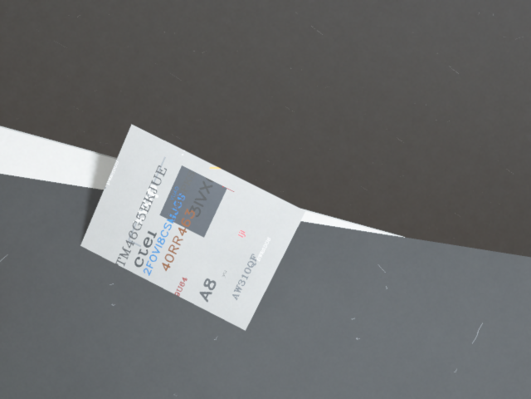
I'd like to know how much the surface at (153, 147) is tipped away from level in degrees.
36

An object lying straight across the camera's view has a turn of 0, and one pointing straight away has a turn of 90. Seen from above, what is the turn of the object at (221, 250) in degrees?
25

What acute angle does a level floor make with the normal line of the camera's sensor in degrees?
65

